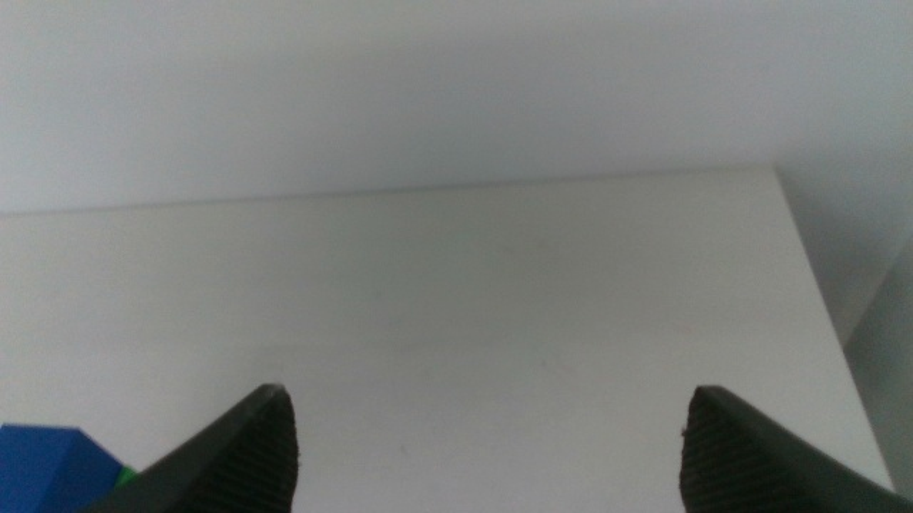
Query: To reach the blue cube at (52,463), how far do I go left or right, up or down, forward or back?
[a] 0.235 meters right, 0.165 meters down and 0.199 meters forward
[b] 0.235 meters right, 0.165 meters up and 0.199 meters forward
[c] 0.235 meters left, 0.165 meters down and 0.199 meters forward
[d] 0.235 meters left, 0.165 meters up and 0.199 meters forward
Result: [c]
